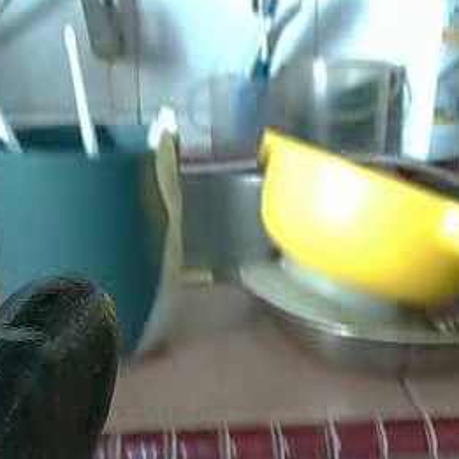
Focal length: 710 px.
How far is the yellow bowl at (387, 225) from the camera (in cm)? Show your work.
Actual size: about 4.6 cm
Endpoints: (364, 289), (404, 182)
Size in the image = sqrt((404 - 364)^2 + (289 - 182)^2) = 114 px
Depth = focal length * actual size / size in the image = 710 * 4.6 / 114 = 28.6 cm
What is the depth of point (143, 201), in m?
0.273
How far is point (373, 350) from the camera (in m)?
0.289
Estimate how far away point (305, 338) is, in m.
0.305
